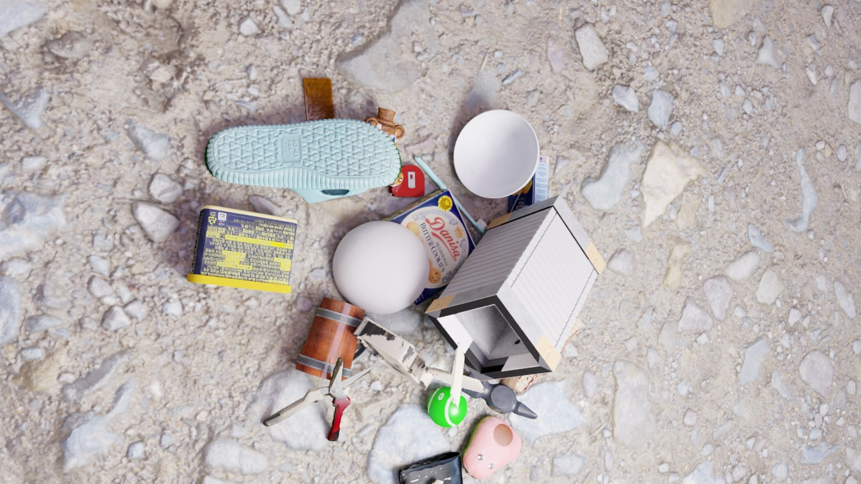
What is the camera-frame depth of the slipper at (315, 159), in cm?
89.4
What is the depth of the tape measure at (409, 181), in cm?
99.8
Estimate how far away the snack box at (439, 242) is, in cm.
100.2
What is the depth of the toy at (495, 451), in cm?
105.4
